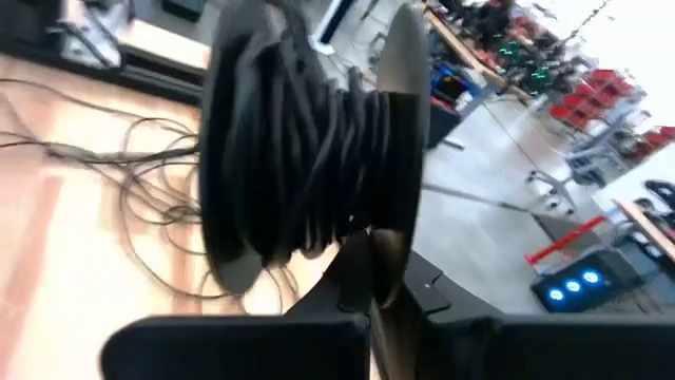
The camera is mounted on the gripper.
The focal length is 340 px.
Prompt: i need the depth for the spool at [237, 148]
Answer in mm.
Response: 75 mm.

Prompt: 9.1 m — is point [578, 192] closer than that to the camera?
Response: Yes.

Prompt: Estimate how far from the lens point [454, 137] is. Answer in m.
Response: I'd estimate 3.471 m.

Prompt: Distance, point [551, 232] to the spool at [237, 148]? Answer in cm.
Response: Roughly 373.5 cm.

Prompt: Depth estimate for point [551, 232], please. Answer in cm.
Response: Point [551, 232] sits about 317.1 cm away.

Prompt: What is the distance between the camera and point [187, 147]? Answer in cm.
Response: 42.5 cm or so.

